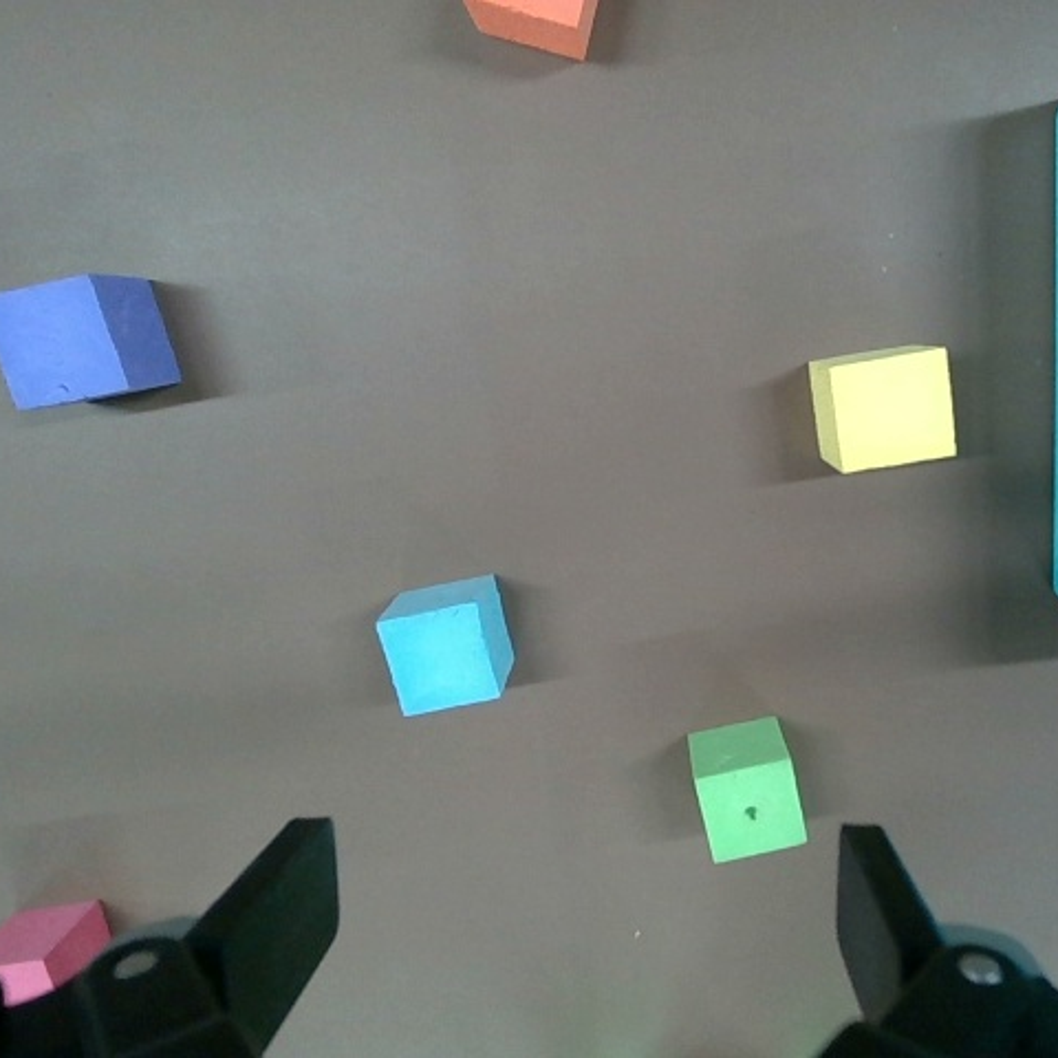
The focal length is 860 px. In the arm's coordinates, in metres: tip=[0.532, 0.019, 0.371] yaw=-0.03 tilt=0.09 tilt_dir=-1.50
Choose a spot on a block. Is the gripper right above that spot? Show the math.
Block: pixel (76, 340)
Going straight down, the gripper lands at: (622, 501)
Offset right in the picture ≈ -0.287 m
Offset up in the picture ≈ 0.101 m
Picture right, in the arm's axes = (cos(yaw), sin(yaw)) = (cos(-0.03), sin(-0.03)) = (1.000, -0.030)
Picture up, in the arm's axes = (-sin(yaw), cos(yaw)) = (0.030, 1.000)
Move = offset right × picture right + offset up × picture up = -0.287 × (1.000, -0.030) + 0.101 × (0.030, 1.000) = (-0.284, 0.110) m
Goal = tip + move = (0.532, 0.019) + (-0.284, 0.110) = (0.248, 0.129) m
Distance to move = √((-0.284)² + 0.110²) = 0.305 m
Lined up (within 0.02 m)? 0.305 ≥ 0.02, so no
